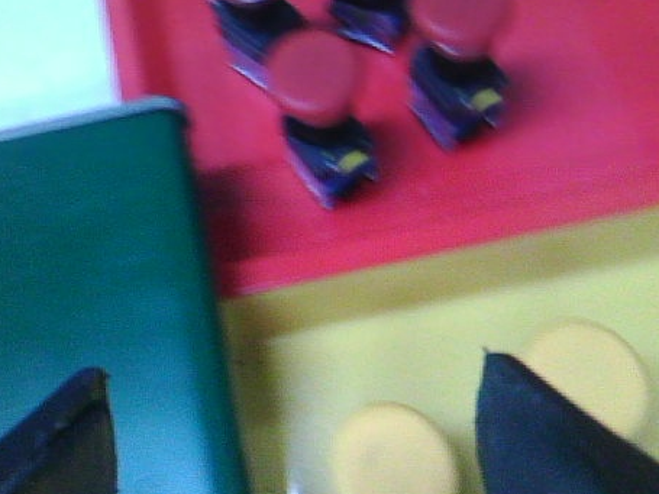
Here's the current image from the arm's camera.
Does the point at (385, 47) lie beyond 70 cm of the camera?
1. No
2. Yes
1.
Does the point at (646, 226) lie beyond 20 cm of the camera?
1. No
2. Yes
2.
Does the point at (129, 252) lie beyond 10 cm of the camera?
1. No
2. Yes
2.
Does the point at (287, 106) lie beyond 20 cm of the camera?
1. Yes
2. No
1.
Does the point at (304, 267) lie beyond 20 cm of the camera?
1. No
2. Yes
2.
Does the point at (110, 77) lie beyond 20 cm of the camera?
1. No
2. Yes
2.
